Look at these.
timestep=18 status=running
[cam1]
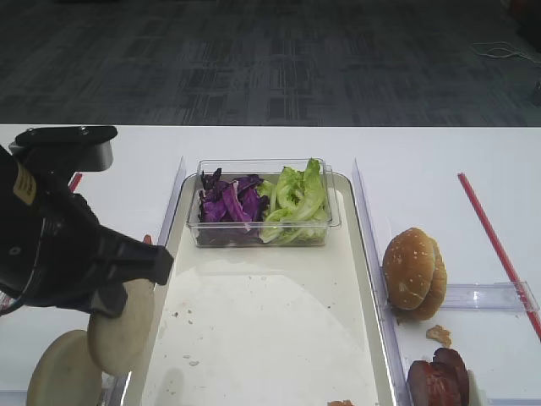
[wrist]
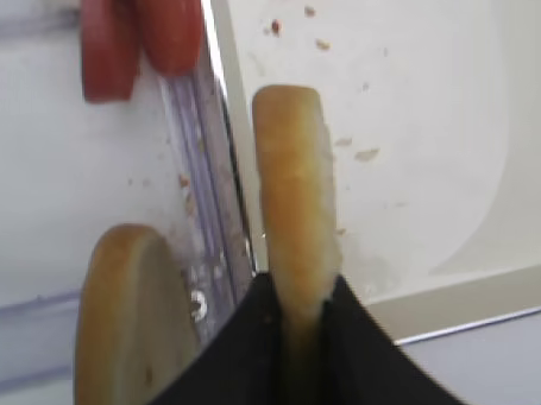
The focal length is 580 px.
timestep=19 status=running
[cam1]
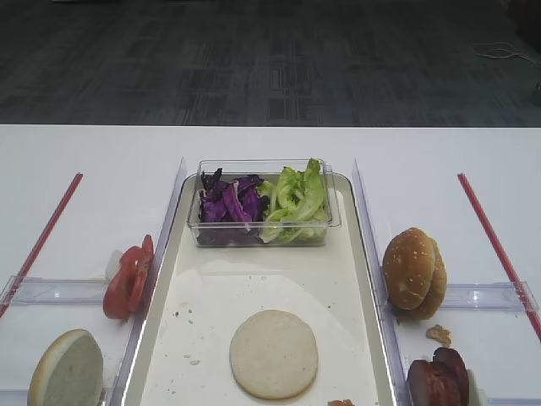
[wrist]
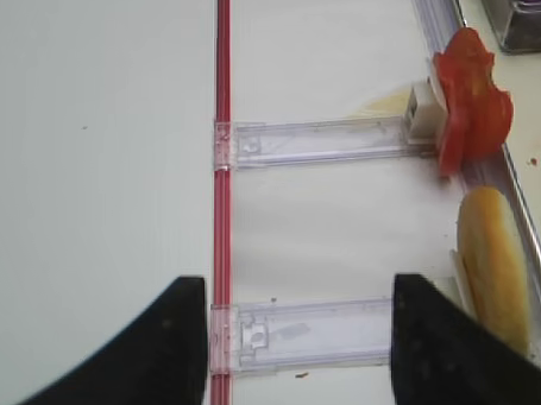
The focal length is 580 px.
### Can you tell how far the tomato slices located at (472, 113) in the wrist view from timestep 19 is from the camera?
35.4 cm

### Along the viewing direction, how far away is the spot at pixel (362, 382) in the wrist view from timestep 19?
32.0 cm

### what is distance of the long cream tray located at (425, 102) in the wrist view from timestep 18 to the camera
24.5 cm

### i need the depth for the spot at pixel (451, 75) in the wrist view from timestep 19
36.3 cm

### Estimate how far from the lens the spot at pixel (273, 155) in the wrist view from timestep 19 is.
40.2 cm

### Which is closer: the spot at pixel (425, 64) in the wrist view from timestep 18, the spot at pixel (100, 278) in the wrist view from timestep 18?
The spot at pixel (100, 278) in the wrist view from timestep 18

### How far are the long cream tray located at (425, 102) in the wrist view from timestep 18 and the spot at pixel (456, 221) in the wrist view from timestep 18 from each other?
5.5 cm

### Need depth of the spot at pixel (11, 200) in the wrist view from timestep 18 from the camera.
23.7 cm

